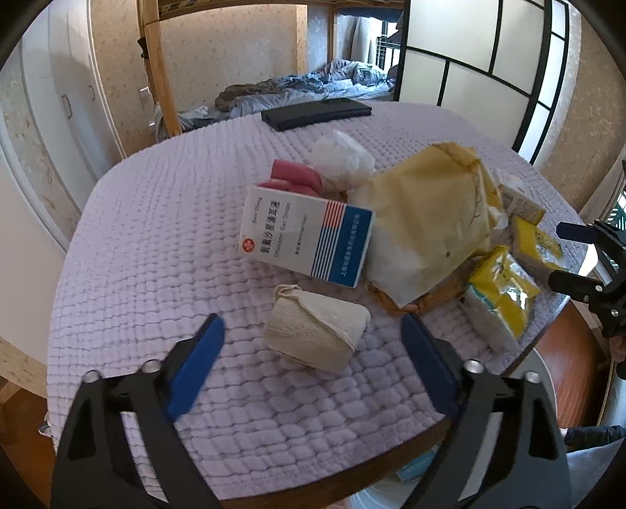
**Question:** How far away does the worktop sit from the point where this was shot?
**Answer:** ~16.5 cm

**Question:** Could you tell me the width of the beige folded cloth?
**Answer:** ~4.1 cm

**Question:** In terms of depth, which comes first from the camera: the beige folded cloth or the yellow paper bag?
**Answer:** The beige folded cloth

